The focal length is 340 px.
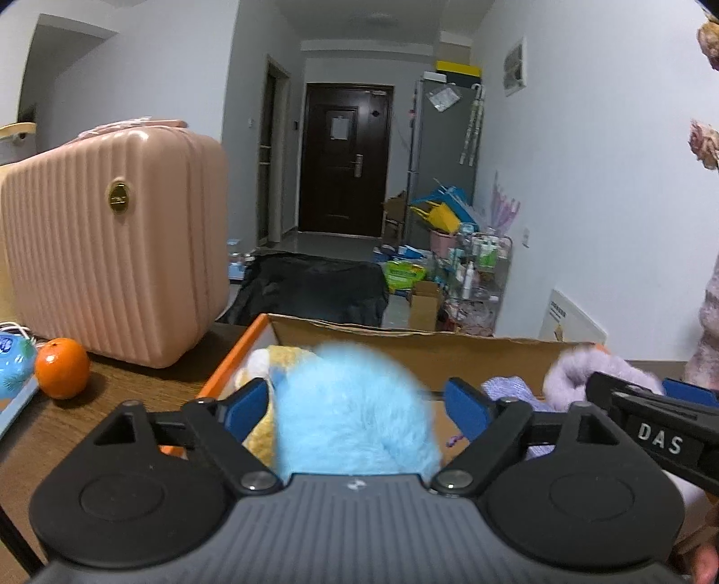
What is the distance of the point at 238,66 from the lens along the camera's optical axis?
209.7 centimetres

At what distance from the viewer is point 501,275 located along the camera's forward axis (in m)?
1.784

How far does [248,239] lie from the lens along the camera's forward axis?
124.22 inches

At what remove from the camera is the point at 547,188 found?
4.306 ft

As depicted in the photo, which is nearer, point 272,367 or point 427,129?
point 272,367

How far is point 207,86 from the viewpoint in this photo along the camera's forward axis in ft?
6.557

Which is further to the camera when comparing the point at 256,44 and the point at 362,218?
the point at 362,218

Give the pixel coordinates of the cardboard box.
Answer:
(418,351)

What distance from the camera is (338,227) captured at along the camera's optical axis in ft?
15.196

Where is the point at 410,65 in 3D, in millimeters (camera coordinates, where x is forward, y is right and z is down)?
(3621, 693, -3093)

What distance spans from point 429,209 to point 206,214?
2442 millimetres

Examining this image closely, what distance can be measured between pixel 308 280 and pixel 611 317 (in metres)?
0.990

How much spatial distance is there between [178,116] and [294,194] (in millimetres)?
2318

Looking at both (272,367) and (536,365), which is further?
(536,365)

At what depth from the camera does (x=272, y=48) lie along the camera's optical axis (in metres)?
2.619

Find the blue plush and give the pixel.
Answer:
(355, 413)

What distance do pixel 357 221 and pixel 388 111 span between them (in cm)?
160.8

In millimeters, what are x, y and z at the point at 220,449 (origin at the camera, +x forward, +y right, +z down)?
(70, -33, 36)

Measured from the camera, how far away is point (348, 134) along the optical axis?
411.4 centimetres
